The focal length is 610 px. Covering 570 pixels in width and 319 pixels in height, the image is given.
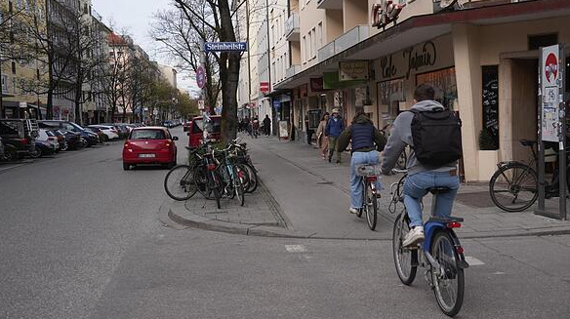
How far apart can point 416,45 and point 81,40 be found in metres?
38.9

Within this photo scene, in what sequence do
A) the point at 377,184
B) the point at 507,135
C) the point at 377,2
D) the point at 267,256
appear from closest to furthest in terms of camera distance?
the point at 267,256, the point at 377,184, the point at 507,135, the point at 377,2

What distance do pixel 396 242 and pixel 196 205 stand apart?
5865 millimetres

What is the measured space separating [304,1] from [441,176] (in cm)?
3021

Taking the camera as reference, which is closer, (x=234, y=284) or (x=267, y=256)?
(x=234, y=284)

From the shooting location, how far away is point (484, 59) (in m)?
12.7

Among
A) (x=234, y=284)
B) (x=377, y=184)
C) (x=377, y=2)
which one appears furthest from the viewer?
(x=377, y=2)

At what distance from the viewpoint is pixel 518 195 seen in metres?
9.30

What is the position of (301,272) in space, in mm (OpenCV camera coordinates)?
(165, 1161, 6240)

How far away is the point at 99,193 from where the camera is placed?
13675mm

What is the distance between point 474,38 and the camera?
12609mm

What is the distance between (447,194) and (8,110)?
53.1 m

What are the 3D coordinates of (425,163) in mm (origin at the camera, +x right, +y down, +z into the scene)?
(1111, 31, 4814)

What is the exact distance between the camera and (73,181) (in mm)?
16434

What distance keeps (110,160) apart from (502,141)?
55.8 feet

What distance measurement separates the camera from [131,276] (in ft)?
20.3

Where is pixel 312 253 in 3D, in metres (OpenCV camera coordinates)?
(0.33, 1.11, 7.22)

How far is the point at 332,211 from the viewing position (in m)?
10.1

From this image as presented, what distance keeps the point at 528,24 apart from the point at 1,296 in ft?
35.4

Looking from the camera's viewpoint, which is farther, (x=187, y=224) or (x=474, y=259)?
(x=187, y=224)

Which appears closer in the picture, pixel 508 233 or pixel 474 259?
pixel 474 259

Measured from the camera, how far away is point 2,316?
16.0 ft

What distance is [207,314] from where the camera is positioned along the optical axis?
4.87 m
